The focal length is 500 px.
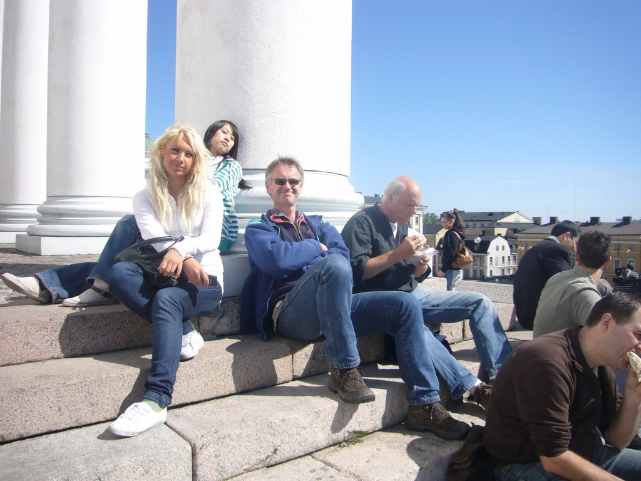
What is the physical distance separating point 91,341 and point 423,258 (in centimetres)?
237

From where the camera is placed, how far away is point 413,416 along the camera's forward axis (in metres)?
3.06

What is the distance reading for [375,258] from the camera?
3.74 m

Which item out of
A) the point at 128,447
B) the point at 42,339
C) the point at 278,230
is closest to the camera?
the point at 128,447

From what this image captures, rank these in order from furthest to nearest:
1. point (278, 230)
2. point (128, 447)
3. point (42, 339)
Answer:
1. point (278, 230)
2. point (42, 339)
3. point (128, 447)

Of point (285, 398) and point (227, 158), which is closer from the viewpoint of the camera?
point (285, 398)

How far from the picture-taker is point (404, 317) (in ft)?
10.6

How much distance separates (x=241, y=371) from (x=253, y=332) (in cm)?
55

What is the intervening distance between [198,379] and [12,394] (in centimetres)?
91

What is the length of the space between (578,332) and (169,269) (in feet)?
7.37

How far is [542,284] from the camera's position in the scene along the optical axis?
4961mm

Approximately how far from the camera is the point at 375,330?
3.37 m

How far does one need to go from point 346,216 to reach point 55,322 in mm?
2526

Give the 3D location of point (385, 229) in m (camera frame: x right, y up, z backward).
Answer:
(0.52, 0.09, -4.06)

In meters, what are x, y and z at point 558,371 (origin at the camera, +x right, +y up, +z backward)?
(1.14, -0.63, -2.41)

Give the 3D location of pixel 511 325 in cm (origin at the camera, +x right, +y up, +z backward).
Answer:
(212, -94, -559)

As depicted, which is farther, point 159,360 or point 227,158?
point 227,158

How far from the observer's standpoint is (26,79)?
9227 millimetres

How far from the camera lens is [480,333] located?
3.74m

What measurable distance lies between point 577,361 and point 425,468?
37.8 inches

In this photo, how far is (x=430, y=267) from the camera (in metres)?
4.15

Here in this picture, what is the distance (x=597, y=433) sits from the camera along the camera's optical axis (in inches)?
110

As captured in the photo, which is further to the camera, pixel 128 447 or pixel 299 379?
pixel 299 379
